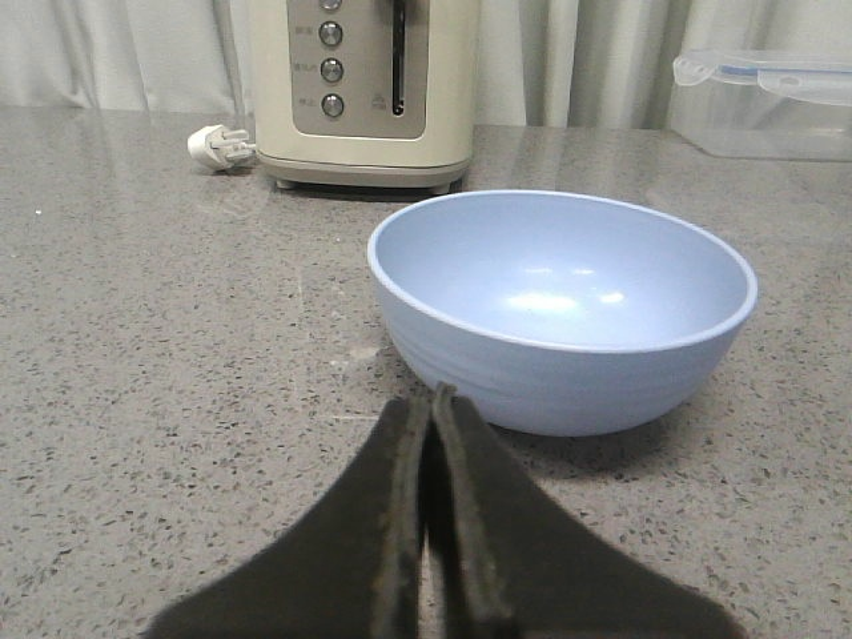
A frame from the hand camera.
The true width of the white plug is 42mm.
